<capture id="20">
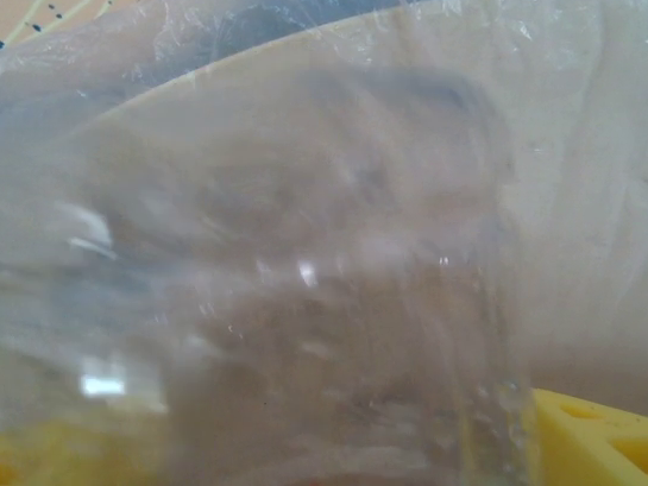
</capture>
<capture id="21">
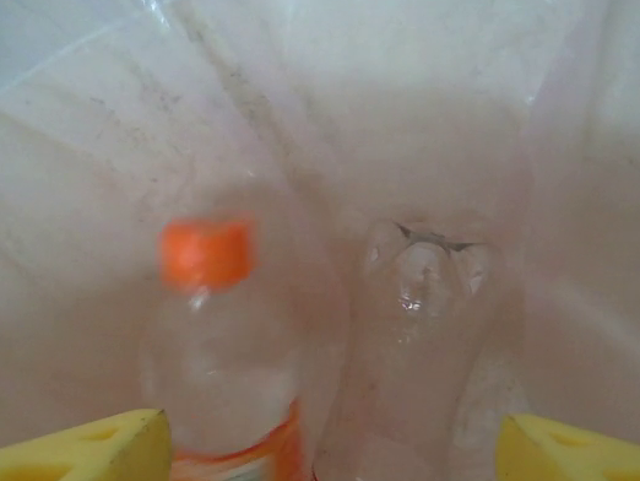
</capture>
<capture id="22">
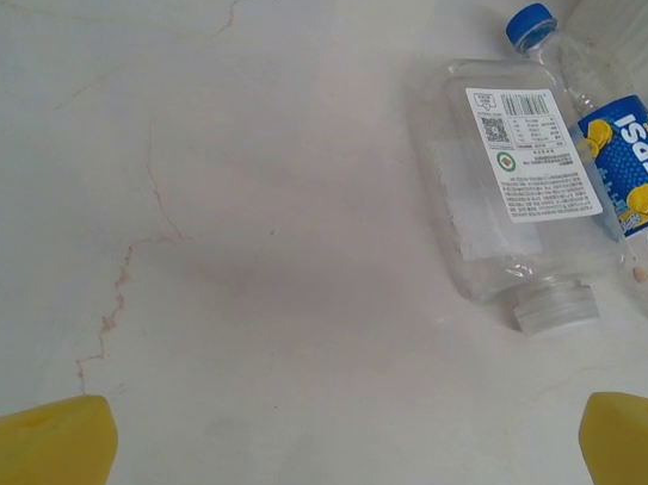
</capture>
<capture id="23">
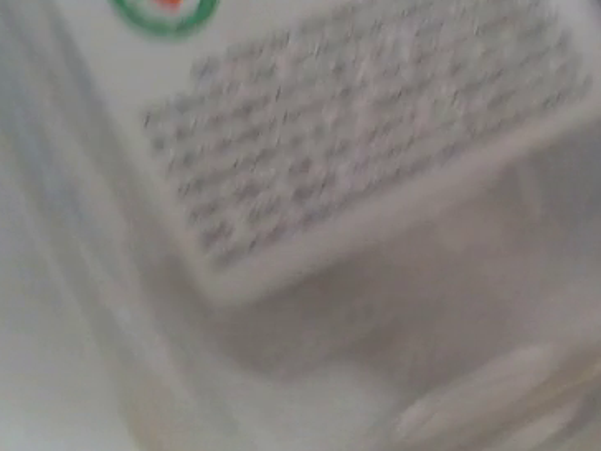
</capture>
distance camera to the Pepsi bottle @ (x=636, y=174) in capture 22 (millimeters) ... 269
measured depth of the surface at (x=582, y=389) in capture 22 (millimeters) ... 261
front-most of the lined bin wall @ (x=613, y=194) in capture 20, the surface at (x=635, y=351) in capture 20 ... lined bin wall @ (x=613, y=194) in capture 20
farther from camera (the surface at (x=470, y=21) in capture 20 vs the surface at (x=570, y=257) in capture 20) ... surface at (x=570, y=257) in capture 20
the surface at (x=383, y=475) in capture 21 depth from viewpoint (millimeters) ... 198
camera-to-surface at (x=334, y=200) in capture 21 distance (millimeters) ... 198
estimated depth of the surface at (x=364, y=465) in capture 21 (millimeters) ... 202
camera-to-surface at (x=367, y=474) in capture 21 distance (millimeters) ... 200
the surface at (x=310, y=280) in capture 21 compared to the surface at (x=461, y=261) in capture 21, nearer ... surface at (x=461, y=261) in capture 21
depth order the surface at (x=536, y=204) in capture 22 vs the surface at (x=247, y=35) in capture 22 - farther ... surface at (x=247, y=35) in capture 22
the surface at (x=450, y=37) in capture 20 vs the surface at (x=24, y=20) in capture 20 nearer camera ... surface at (x=450, y=37) in capture 20
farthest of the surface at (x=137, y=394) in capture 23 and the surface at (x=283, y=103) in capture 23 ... surface at (x=137, y=394) in capture 23
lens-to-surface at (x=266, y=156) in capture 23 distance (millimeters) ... 86
